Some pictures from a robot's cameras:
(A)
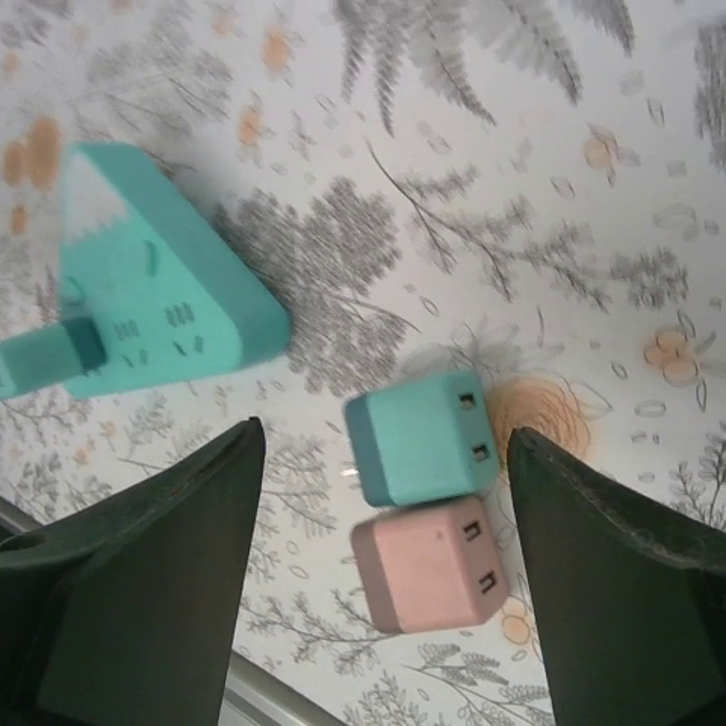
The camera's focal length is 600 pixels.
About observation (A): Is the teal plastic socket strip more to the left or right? left
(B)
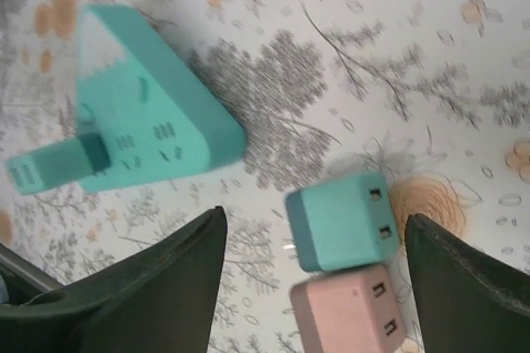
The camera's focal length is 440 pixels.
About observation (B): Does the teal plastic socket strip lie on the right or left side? left
